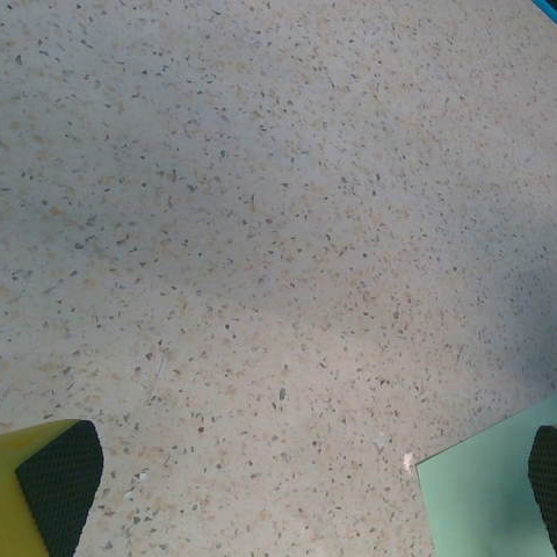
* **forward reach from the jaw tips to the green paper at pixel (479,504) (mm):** 111
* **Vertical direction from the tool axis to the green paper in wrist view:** down
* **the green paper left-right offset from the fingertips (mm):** right by 98
